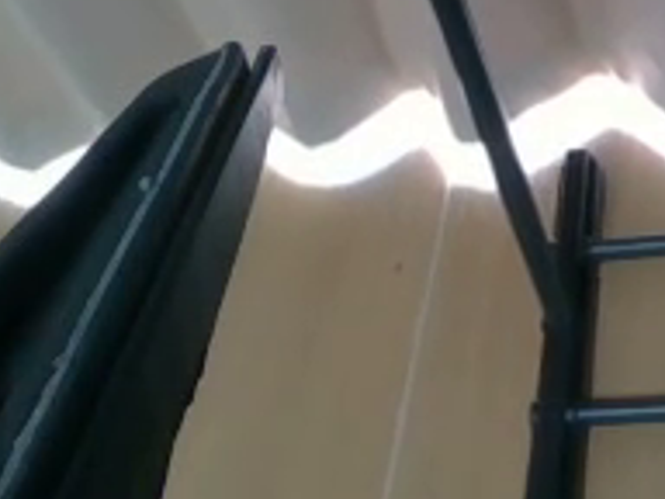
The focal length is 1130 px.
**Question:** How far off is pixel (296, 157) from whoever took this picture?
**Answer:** approx. 44.3 in

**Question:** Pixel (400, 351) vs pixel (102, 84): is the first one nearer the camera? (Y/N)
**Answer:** Y

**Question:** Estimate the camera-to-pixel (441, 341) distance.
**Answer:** approx. 36.7 in

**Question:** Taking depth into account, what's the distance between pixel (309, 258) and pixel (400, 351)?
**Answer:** approx. 5.8 in

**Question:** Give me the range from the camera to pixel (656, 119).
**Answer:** approx. 38.8 in

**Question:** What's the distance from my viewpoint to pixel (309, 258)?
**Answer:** approx. 41.1 in

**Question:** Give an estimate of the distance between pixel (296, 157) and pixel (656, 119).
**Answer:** approx. 13.9 in

